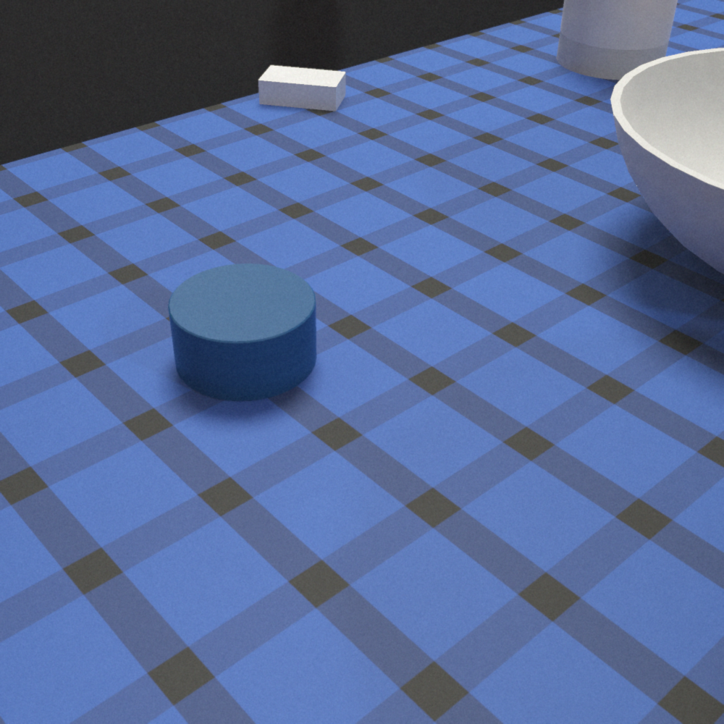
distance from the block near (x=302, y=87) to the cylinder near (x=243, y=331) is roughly twenty-one centimetres
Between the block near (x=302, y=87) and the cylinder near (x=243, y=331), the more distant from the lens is the block.
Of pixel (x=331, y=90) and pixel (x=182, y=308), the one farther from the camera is pixel (x=331, y=90).
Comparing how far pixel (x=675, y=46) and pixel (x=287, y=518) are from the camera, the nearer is pixel (x=287, y=518).
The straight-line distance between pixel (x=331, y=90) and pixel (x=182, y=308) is twenty centimetres.
